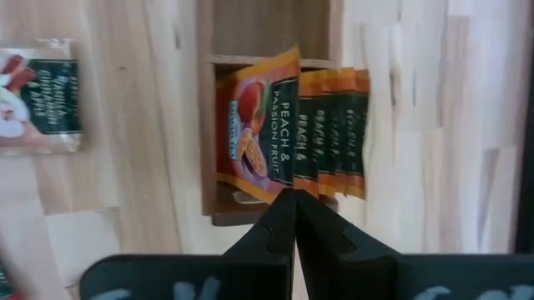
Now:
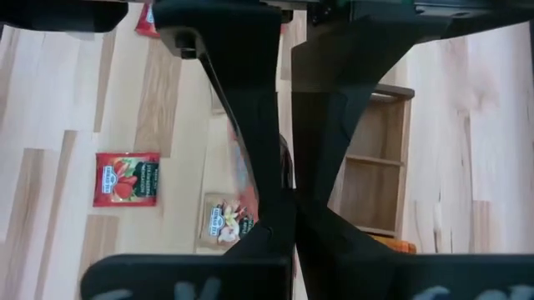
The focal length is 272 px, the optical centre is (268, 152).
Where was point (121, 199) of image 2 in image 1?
out of view
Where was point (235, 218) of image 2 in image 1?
[8, 88]
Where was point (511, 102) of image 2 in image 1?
out of view
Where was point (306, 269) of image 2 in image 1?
on the gripper
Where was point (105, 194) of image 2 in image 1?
out of view
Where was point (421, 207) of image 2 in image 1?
[371, 34]
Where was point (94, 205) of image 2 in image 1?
out of view
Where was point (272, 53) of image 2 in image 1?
moved
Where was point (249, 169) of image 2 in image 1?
moved
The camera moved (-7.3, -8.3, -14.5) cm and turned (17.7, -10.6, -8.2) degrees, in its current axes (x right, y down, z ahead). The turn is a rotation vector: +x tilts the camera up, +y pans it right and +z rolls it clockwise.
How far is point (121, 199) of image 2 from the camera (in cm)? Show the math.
In image 1: out of view, so can't triangulate
Depth ≈ 32.4 cm
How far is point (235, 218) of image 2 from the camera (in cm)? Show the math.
In image 1: (8, 88)
Lens distortion: small
With the camera's turn undone = (8, 88) rotated by (-17.7, 10.6, 8.2) degrees = (102, 149)
Shift in x = 102 - 235 = -133 px
Pixels from centre = 102 - 268 = -166 px
Depth = (focal length × move right - pixels from centre × move ahead) / shift = (272 × (-7.3) - (-166) × (-14.5)) / (-133) = (-1985.6 - 2407) / (-133) = -4392.6 / (-133) = 33.0 cm
